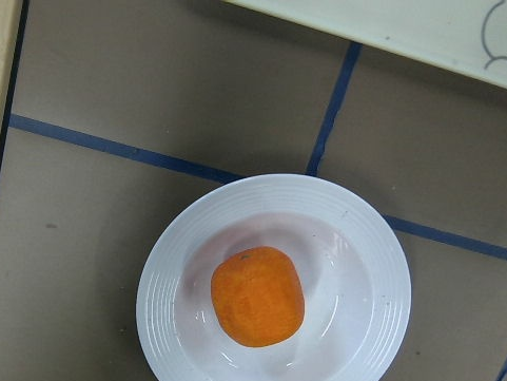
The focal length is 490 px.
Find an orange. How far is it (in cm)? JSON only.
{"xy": [256, 289], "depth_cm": 36.2}
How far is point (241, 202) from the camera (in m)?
0.381
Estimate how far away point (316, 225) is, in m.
0.397
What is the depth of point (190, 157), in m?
0.399
